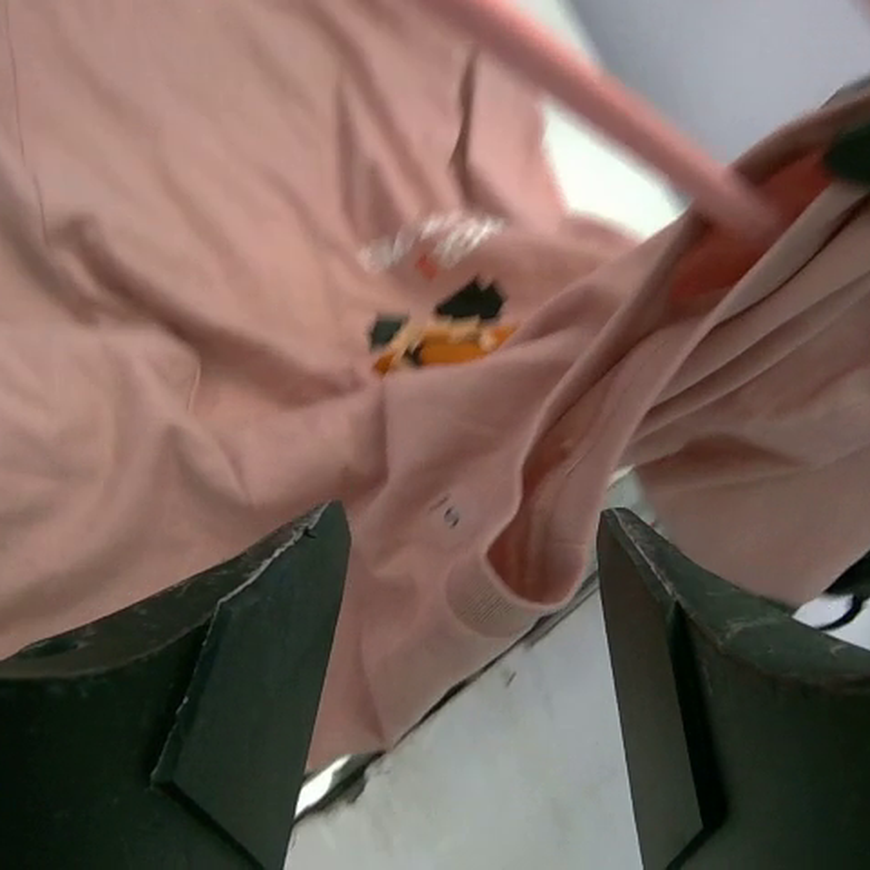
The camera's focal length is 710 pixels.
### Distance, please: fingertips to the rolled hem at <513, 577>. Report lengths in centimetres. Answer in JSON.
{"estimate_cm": 8.6}

